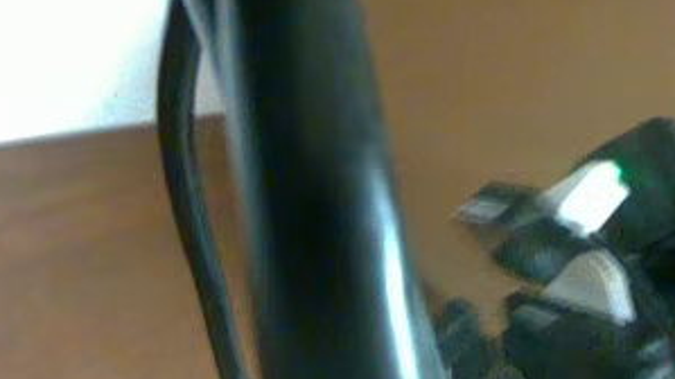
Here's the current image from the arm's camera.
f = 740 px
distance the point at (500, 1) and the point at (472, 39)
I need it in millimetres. approx 63 millimetres
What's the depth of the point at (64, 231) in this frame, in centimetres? Estimated at 79.1 centimetres.
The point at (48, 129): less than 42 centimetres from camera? No.
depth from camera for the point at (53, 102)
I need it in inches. About 33.6 inches.
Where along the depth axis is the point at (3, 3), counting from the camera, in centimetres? Maybe 71.2 centimetres.
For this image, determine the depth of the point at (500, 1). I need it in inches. I'd estimate 35.9 inches.
